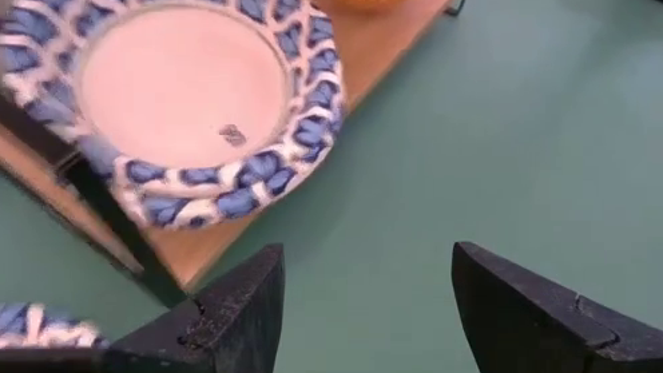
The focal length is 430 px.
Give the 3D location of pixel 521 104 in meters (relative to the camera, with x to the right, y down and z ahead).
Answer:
(0.185, -0.079, 0.419)

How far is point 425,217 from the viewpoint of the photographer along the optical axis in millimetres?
340

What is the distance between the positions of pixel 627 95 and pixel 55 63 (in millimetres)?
504

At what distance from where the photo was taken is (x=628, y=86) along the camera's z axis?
44.8 cm

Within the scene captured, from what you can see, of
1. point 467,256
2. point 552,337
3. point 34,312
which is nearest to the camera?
point 552,337

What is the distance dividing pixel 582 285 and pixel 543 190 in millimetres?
83

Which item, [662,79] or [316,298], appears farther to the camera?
[662,79]

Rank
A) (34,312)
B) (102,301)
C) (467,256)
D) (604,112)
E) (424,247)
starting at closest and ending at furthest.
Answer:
(467,256)
(34,312)
(102,301)
(424,247)
(604,112)

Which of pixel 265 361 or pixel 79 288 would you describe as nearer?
pixel 265 361

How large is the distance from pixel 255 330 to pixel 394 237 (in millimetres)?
257

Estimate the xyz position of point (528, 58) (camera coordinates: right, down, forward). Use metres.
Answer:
(0.209, -0.136, 0.457)

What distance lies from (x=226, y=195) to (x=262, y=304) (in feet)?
0.44

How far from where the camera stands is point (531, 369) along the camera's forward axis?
2.87 inches

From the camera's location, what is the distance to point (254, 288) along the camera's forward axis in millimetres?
78

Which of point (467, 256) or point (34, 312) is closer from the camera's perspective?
point (467, 256)

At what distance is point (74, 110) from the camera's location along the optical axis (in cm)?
24.5

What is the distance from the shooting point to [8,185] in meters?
0.32

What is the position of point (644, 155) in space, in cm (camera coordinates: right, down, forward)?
(29.1, -2.9, 39.8)

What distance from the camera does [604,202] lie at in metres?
0.36

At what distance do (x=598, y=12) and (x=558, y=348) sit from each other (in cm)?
57.9

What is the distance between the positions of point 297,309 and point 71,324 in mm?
132

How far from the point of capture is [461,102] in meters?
0.41

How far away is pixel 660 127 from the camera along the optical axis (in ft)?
1.38
